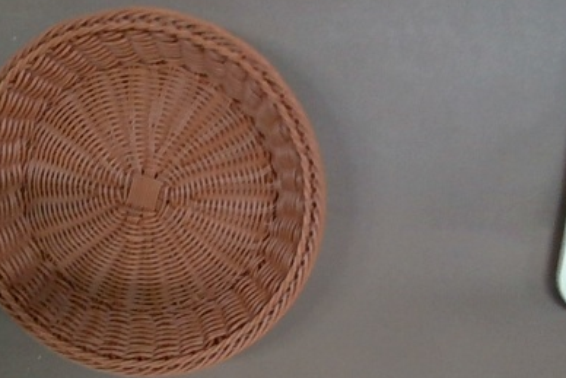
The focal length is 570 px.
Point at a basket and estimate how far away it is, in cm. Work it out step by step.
Pixel: (143, 196)
Endpoints: (141, 9), (141, 374)
Size in the image = 374 - 9 = 365 px
True size ≈ 29.1 cm
Depth = focal length × true size / size in the image = 570 × 29.1 / 365 = 45.4 cm
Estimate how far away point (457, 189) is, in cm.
48.6
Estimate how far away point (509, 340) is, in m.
0.503
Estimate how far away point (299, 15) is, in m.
0.471
